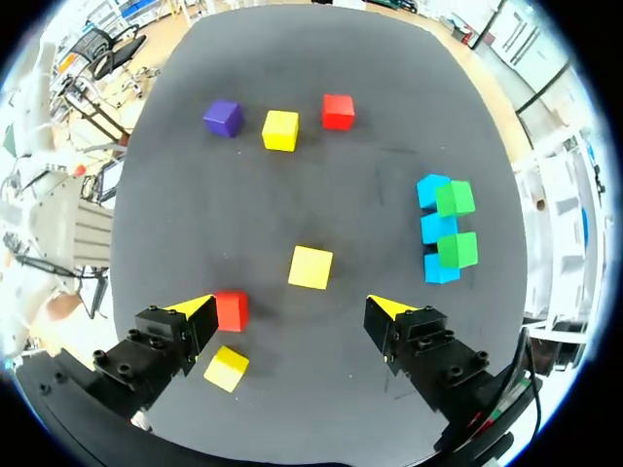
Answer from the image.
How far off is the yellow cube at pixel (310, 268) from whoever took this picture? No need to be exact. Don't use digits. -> sixteen centimetres
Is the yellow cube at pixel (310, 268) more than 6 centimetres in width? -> no
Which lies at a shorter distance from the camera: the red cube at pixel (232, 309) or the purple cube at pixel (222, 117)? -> the red cube
